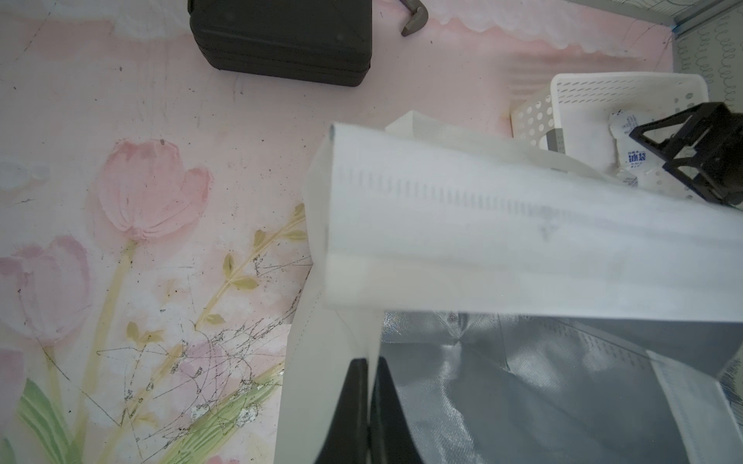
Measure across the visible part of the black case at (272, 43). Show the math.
True size ~ 18.2 cm
Edge pixels: (196, 43), (371, 43)
Apparent size = 371 - 196 = 175 px
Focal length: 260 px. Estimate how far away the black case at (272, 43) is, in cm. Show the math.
Depth = focal length * true size / apparent size = 260 * 18.2 / 175 = 27.0 cm
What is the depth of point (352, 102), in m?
0.35
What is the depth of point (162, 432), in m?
0.28
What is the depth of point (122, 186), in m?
0.29
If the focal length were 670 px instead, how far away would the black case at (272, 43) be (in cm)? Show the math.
Depth = focal length * true size / apparent size = 670 * 18.2 / 175 = 69.7 cm
